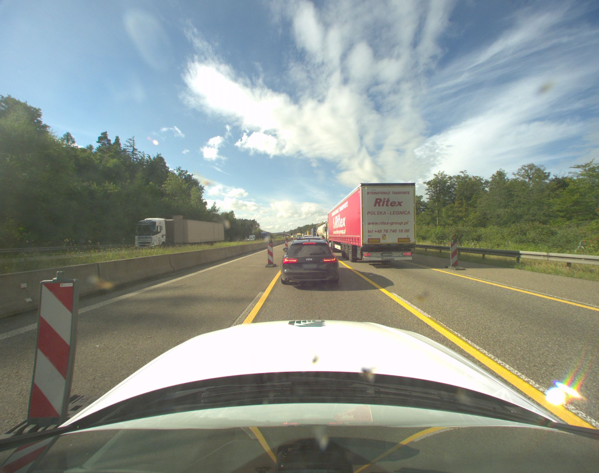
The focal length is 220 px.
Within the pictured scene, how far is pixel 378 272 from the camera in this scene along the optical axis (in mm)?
9580

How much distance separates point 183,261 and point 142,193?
3656 cm

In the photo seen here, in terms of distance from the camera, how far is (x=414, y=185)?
10.3 metres

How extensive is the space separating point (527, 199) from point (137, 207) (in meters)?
78.0

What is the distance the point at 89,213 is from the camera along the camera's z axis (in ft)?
104

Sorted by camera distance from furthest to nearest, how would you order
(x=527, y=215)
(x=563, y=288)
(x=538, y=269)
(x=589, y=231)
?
(x=527, y=215), (x=589, y=231), (x=538, y=269), (x=563, y=288)

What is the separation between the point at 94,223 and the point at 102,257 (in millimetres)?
33060

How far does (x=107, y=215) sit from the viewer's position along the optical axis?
107 ft

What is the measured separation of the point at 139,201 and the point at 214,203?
132 ft

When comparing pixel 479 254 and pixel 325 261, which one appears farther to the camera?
pixel 479 254

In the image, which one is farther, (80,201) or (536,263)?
(80,201)

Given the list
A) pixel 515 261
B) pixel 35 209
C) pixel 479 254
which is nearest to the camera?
pixel 515 261

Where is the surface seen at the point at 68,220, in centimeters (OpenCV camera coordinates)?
(-2817, -174, 2690)

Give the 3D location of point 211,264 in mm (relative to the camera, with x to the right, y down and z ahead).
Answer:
(-5461, 1700, 13289)

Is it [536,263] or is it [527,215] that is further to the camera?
[527,215]

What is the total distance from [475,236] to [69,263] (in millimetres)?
31765

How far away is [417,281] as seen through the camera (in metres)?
7.33

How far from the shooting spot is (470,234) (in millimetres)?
25196

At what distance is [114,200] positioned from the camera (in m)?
34.5

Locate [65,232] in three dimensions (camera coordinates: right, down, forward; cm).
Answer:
(-2733, -29, 2571)

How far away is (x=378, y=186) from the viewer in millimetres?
10243

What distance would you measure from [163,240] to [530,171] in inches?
4042

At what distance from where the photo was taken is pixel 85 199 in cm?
2912
